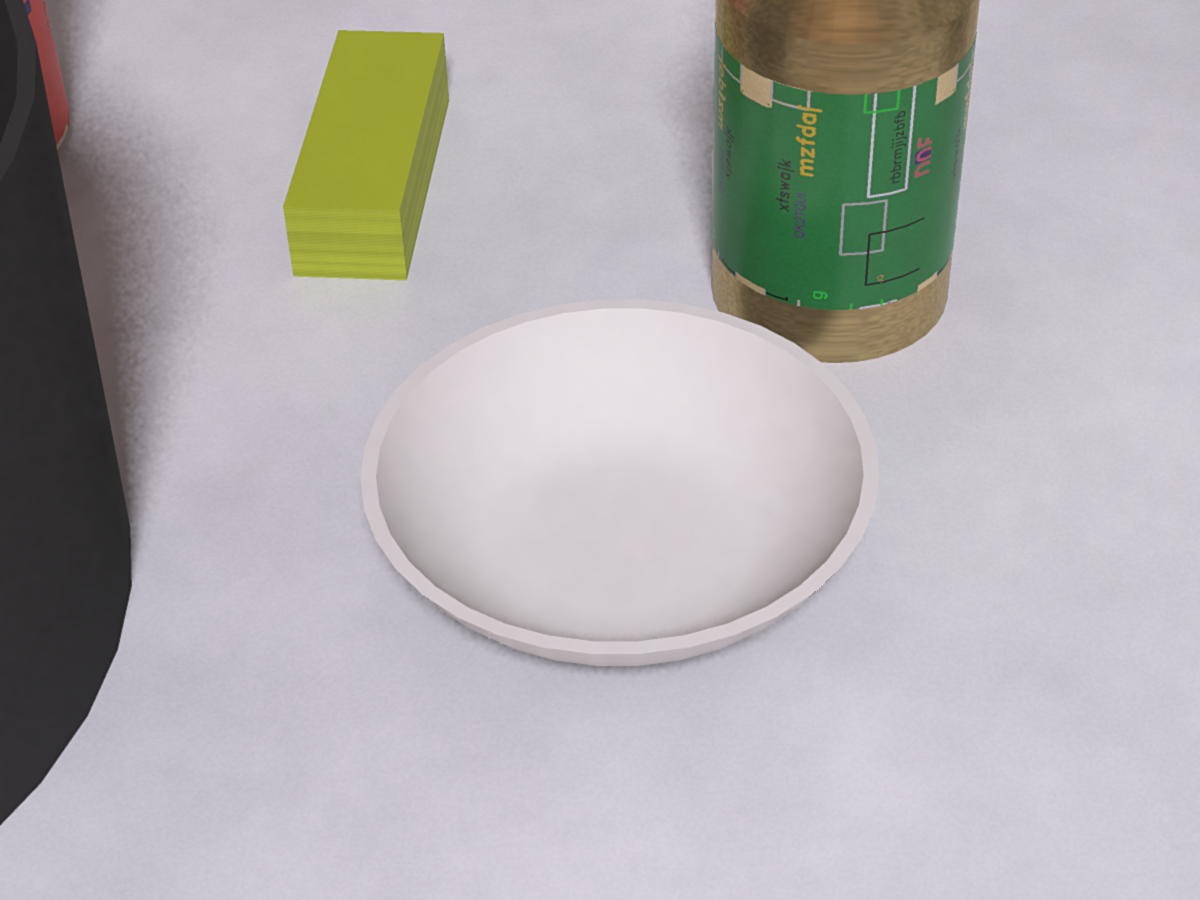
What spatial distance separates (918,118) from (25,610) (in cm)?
19.9

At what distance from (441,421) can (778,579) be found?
0.077 meters

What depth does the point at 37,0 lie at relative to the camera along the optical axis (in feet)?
1.716

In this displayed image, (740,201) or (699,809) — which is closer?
(699,809)

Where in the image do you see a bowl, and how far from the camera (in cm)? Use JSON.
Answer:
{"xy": [619, 480], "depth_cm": 45.5}

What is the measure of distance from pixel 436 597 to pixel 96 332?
13.9cm

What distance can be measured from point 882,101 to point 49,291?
0.553ft

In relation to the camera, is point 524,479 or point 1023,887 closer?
point 1023,887

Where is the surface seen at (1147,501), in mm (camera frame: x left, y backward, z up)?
(-112, -453, -10)

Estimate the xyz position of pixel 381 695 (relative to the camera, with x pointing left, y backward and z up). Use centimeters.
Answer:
(4.1, -41.9, -4.6)

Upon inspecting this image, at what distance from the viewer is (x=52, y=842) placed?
395mm

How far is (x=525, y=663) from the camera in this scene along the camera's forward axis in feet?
1.392

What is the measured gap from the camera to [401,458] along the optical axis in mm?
439

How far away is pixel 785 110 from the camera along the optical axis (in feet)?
1.464

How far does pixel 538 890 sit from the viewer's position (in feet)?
1.265

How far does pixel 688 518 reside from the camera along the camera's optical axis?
0.446 meters

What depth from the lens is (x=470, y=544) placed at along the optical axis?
440 mm

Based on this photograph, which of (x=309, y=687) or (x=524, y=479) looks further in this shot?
(x=524, y=479)
